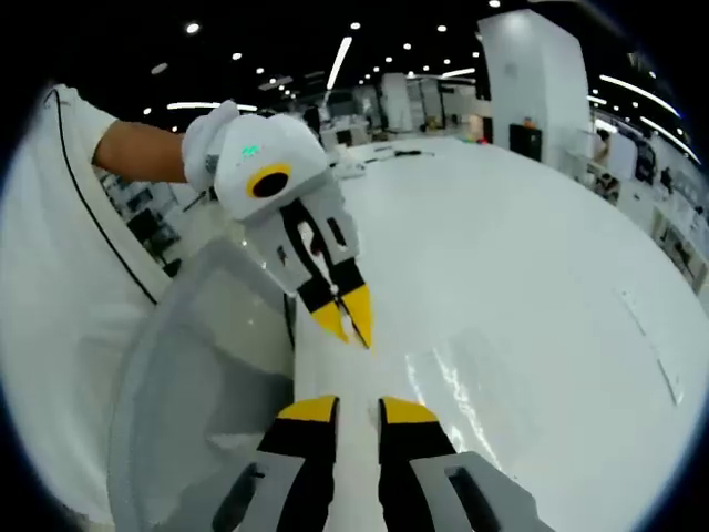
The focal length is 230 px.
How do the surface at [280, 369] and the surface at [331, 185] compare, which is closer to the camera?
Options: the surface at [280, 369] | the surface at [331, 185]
the surface at [331, 185]
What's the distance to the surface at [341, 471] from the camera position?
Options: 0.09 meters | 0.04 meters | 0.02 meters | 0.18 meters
0.18 meters
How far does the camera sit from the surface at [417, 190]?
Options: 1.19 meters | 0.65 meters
0.65 meters
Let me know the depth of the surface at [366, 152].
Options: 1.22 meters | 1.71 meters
1.22 meters
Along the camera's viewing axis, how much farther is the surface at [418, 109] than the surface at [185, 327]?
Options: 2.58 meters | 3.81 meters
3.81 meters
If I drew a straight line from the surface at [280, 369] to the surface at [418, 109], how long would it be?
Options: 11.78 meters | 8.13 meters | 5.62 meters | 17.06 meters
5.62 meters
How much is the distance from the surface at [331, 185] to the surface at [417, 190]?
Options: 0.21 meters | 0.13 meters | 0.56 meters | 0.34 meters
0.56 meters
